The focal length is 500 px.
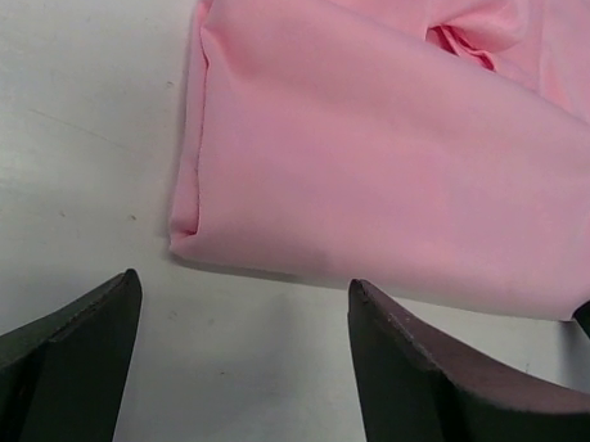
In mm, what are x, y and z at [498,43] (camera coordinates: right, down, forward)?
(103, -90, 262)

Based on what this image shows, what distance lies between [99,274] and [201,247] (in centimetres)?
3.4

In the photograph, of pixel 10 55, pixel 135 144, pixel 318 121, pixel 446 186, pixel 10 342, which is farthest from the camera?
pixel 446 186

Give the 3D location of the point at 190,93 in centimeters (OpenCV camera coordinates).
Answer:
(-3.7, -4.5, 17.7)

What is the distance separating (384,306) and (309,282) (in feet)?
0.288

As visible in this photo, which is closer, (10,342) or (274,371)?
(10,342)

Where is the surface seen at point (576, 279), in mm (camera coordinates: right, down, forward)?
(148, 31, 272)

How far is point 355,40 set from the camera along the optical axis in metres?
0.187

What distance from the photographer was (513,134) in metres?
0.240

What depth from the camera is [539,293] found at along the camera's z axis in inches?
10.06

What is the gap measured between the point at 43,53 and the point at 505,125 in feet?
0.635

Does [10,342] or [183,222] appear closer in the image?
[10,342]

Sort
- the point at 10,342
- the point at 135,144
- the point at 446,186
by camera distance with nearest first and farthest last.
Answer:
the point at 10,342 → the point at 135,144 → the point at 446,186

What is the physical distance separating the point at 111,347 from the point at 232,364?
2.77 inches

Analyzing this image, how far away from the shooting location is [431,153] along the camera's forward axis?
216 millimetres

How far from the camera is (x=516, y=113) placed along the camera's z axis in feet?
0.782

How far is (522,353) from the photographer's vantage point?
0.287 m

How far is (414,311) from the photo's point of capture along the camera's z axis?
24.0cm

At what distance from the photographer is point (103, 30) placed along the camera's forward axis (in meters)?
0.164

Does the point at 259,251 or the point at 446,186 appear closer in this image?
the point at 259,251

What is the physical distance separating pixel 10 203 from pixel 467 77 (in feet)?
0.603

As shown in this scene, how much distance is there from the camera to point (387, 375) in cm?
10.5
